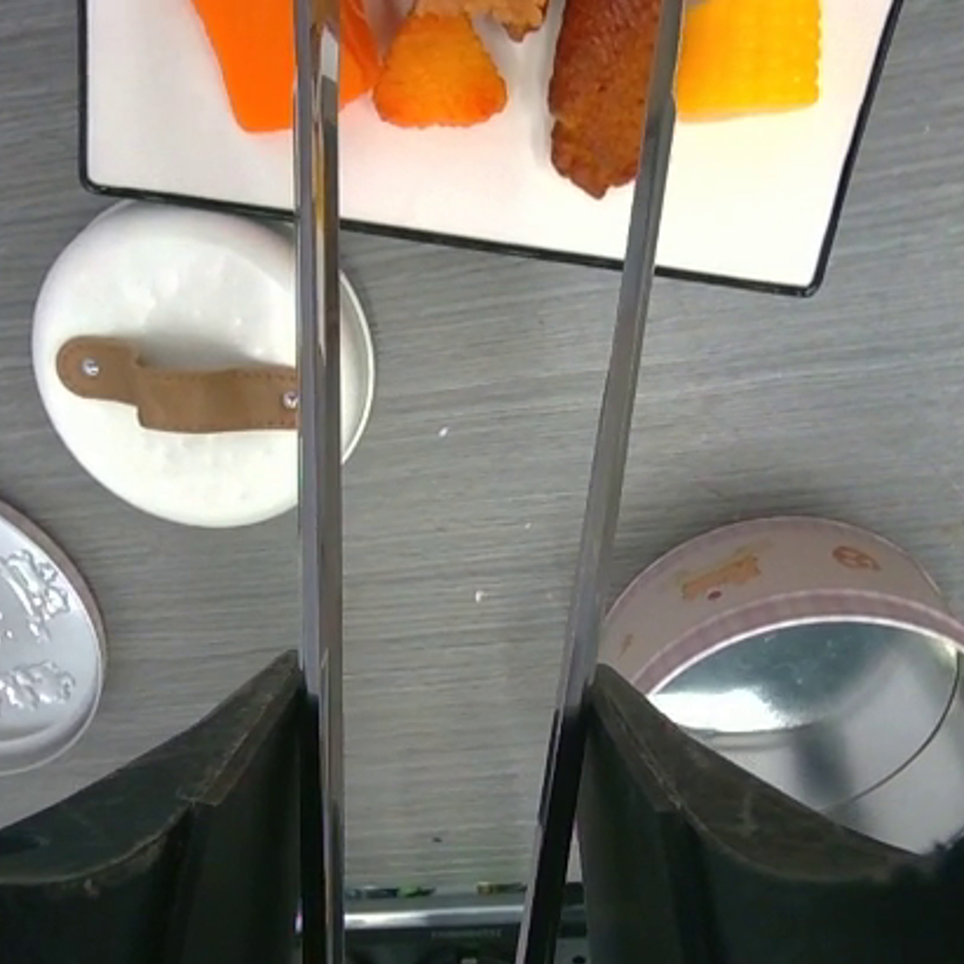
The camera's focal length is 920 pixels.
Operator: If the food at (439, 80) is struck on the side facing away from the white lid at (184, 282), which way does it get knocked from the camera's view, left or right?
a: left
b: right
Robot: a
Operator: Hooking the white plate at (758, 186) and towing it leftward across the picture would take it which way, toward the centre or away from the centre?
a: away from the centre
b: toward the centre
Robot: b
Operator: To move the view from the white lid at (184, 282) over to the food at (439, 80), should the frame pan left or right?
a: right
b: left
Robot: a
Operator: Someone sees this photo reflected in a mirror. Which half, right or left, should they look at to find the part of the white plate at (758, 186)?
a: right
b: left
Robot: b
